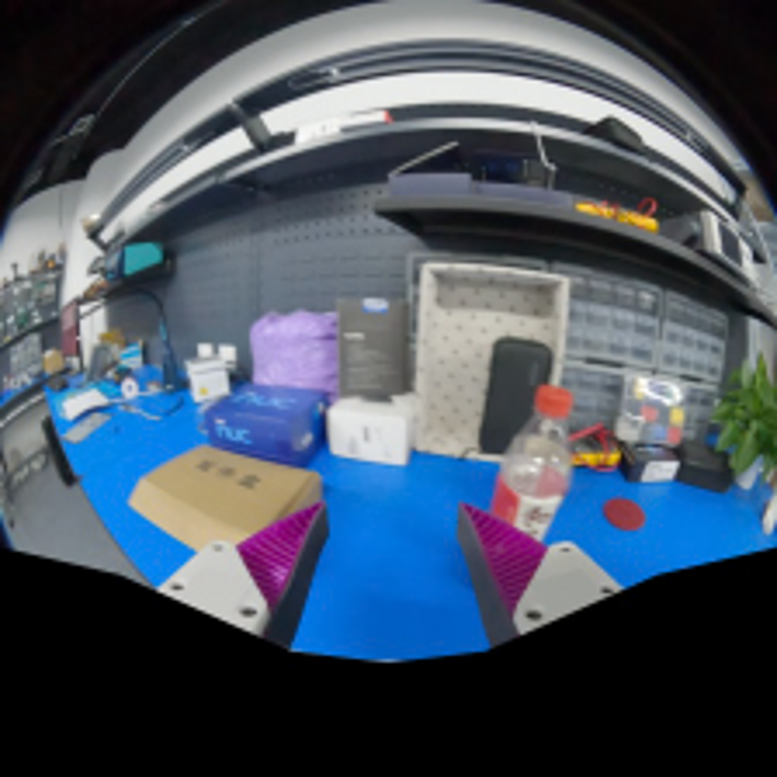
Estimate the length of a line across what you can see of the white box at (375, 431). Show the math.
Real span: about 15.5 cm
Edges: (327, 431), (411, 431)
Span in the image = 411 - 327 = 84 px
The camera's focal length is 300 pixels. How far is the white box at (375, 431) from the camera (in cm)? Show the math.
Depth = focal length * real span / span in the image = 300 * 15.5 / 84 = 55.4 cm
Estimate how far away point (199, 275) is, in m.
0.971
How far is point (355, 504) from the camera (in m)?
0.425
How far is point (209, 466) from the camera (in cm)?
37.9
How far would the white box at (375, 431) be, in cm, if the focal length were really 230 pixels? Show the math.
Depth = focal length * real span / span in the image = 230 * 15.5 / 84 = 42.4 cm
